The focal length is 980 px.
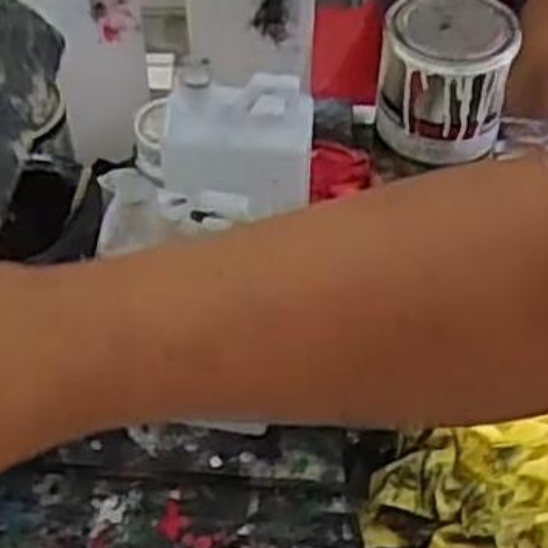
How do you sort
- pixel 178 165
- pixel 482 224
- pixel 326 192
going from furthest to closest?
1. pixel 326 192
2. pixel 178 165
3. pixel 482 224

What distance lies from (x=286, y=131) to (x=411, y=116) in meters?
0.23

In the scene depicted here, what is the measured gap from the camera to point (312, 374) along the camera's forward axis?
304mm

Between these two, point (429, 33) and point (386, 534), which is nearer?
point (386, 534)

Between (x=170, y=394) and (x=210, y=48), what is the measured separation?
573 mm

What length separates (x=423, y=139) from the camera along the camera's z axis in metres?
0.83

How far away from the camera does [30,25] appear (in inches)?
15.61

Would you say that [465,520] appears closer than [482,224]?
No

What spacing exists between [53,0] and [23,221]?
0.21m

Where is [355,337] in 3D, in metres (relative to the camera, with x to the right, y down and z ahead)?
(0.026, 0.020, 0.307)

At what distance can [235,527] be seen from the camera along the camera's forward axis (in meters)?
0.67

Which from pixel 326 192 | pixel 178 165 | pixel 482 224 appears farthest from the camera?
pixel 326 192

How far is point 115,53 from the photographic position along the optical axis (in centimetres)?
80.0

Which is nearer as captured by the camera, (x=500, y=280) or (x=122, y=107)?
(x=500, y=280)

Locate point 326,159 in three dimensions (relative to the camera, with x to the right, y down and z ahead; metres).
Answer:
(0.042, -0.091, 0.788)

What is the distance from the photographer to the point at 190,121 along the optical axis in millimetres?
617

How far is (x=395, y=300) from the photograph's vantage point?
12.31 inches

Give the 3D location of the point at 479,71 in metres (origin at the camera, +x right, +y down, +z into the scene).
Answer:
(0.164, -0.161, 0.783)

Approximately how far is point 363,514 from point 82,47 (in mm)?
426

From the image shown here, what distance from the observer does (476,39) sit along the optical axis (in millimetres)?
797

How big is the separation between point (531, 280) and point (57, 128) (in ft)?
1.49

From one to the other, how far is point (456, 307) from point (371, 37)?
1733 mm

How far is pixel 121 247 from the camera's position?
570 mm
